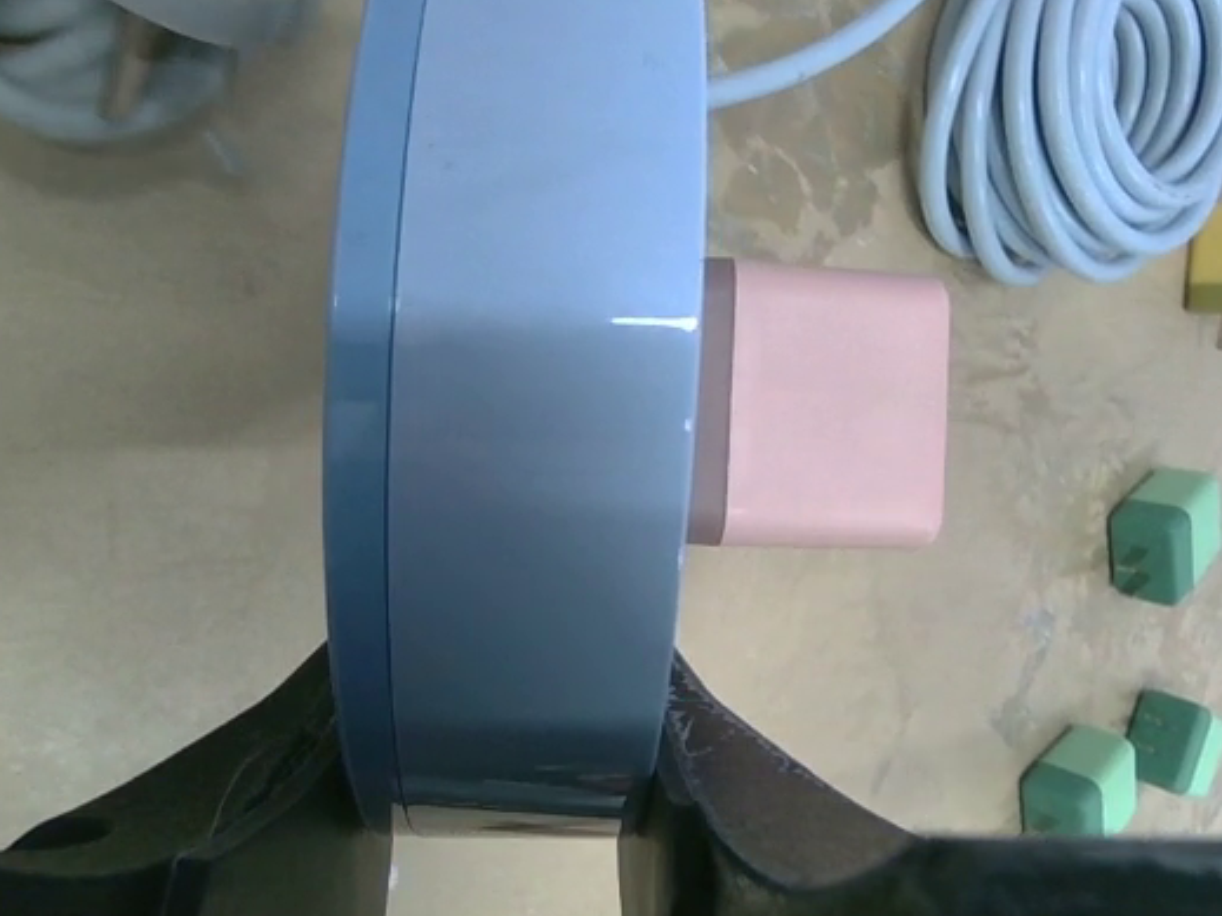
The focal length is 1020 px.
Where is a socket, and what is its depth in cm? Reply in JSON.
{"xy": [514, 366], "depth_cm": 7.9}
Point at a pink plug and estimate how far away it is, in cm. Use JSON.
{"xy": [822, 408], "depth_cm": 14.6}
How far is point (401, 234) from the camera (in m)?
0.080
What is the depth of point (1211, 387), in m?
0.456
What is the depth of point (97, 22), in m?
0.146
